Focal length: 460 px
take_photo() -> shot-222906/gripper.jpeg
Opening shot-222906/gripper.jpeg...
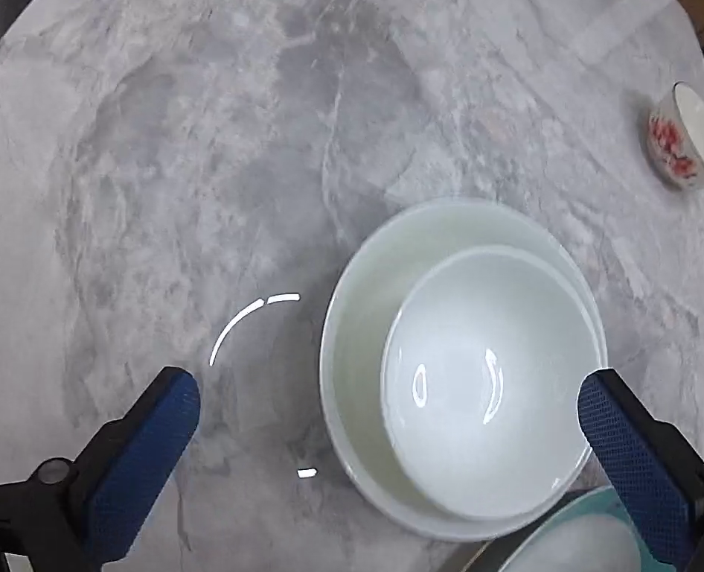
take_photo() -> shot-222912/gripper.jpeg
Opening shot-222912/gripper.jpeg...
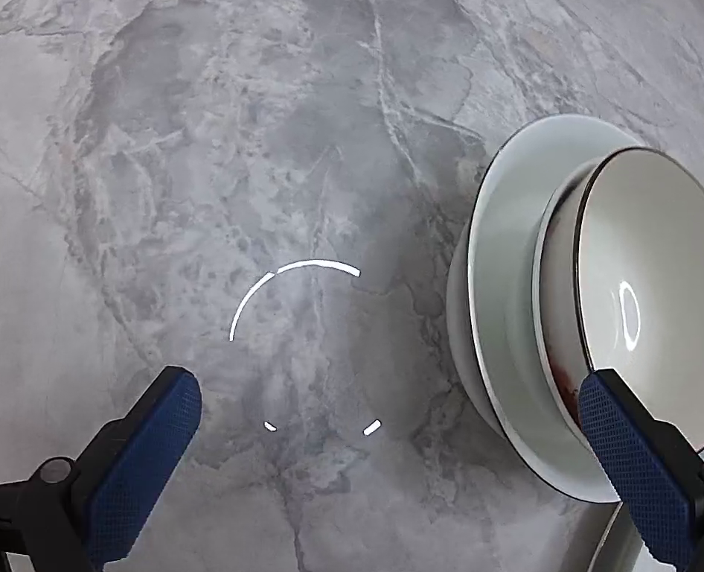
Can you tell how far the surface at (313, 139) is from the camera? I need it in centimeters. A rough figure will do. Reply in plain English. Looking through the camera, the surface at (313, 139) is about 19 cm away.
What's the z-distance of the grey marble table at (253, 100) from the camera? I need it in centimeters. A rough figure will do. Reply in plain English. The grey marble table at (253, 100) lies at roughly 19 cm from the camera.
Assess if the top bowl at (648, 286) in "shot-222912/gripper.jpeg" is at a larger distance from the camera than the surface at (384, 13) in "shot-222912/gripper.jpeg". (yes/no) No
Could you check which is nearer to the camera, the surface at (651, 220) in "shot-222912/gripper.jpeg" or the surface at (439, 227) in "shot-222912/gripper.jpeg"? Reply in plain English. Of the surface at (439, 227) in "shot-222912/gripper.jpeg" and the surface at (651, 220) in "shot-222912/gripper.jpeg", the one nearer the lens is the surface at (651, 220) in "shot-222912/gripper.jpeg".
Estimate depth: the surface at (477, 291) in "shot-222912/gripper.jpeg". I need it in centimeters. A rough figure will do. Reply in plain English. The distance between the lens and the surface at (477, 291) in "shot-222912/gripper.jpeg" is 14 cm.
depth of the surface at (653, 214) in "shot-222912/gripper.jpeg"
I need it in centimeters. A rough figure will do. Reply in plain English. The surface at (653, 214) in "shot-222912/gripper.jpeg" is at a depth of 16 cm.
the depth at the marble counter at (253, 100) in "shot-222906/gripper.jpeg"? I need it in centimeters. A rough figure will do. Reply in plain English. From the look of it, the marble counter at (253, 100) in "shot-222906/gripper.jpeg" is 25 cm from the camera.
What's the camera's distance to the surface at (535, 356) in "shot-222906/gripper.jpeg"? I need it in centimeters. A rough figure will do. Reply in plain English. The estimated depth of the surface at (535, 356) in "shot-222906/gripper.jpeg" from the camera is 21 cm.
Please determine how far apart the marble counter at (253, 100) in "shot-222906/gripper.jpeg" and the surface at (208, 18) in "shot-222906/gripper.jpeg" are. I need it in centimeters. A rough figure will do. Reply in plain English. Straight-line distance, the marble counter at (253, 100) in "shot-222906/gripper.jpeg" to the surface at (208, 18) in "shot-222906/gripper.jpeg": 7 cm.
